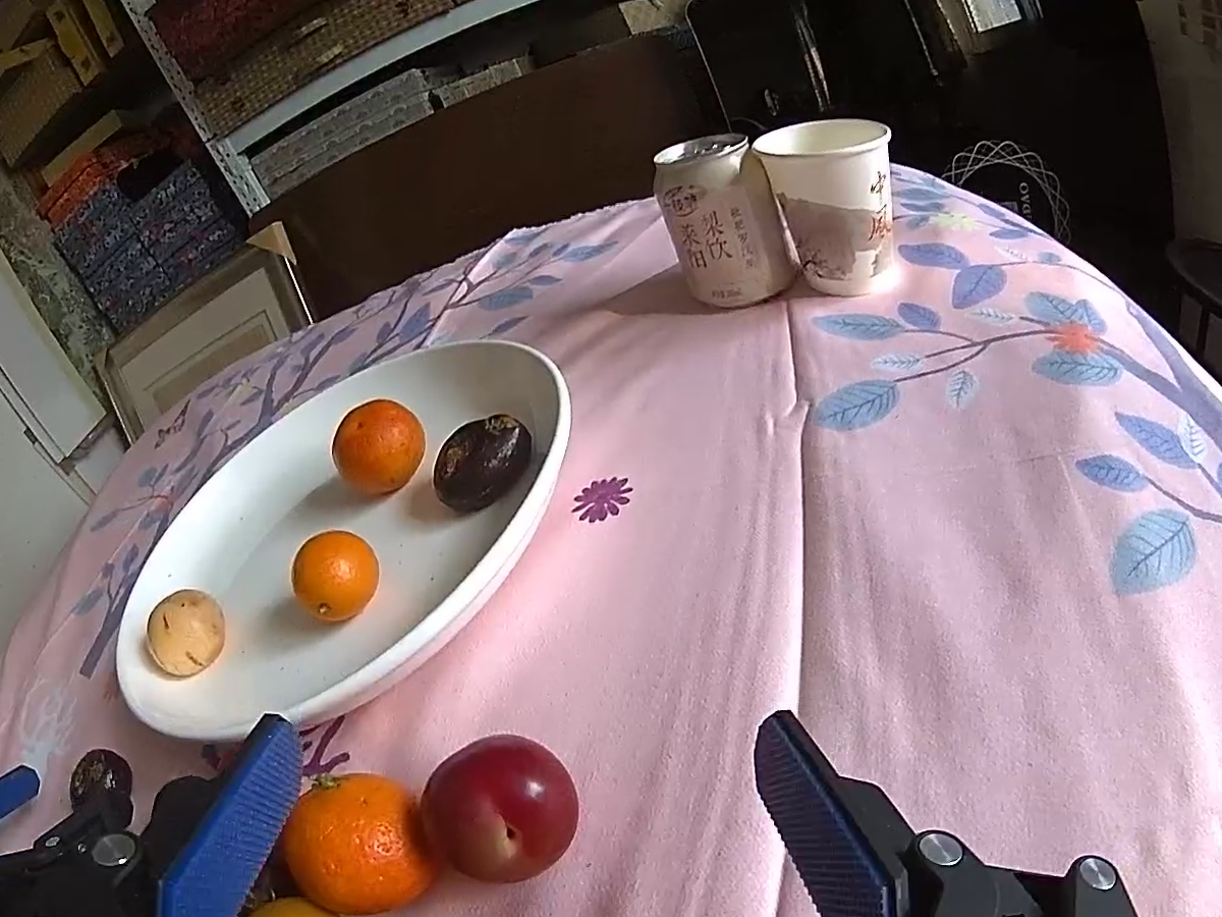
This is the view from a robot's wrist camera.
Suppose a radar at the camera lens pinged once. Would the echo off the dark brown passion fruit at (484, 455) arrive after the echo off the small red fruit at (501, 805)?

yes

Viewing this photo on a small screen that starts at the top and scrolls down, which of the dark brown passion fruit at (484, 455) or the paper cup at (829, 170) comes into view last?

the dark brown passion fruit

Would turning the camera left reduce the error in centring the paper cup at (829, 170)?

no

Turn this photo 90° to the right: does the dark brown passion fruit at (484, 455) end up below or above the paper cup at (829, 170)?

above

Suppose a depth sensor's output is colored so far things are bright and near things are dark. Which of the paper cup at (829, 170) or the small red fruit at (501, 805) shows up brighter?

the paper cup

